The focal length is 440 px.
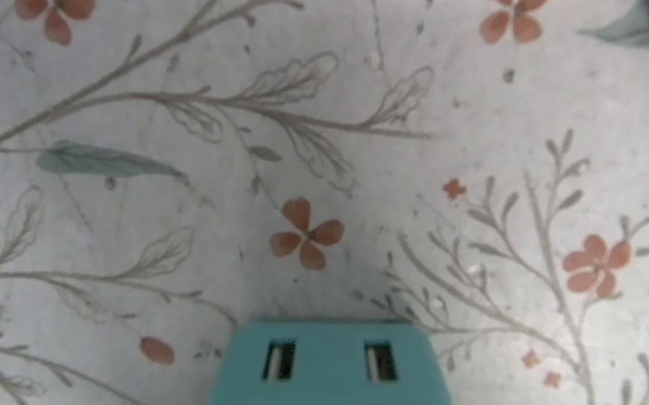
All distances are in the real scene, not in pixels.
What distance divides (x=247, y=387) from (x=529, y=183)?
2.47 inches

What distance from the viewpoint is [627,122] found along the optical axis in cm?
8.0

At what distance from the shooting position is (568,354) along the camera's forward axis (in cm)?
9.3

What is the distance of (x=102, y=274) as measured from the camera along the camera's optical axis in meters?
0.095

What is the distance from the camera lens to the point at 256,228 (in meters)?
0.090

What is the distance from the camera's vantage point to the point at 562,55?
0.078m

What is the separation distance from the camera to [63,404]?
0.342 feet

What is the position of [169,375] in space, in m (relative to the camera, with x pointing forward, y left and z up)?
(0.100, 0.035, -0.036)

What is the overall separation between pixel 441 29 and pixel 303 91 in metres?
0.027

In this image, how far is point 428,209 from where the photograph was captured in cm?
8.7

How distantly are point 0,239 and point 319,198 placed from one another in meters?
0.069

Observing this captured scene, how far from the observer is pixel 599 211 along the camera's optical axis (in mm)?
85

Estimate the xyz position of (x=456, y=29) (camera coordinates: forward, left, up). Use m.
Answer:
(0.078, -0.024, 0.030)

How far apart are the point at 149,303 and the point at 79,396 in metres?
0.029

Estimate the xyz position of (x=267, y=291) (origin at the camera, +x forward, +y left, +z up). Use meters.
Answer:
(0.094, 0.012, -0.017)

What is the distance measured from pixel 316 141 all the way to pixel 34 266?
67mm

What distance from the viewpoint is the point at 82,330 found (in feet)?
0.324
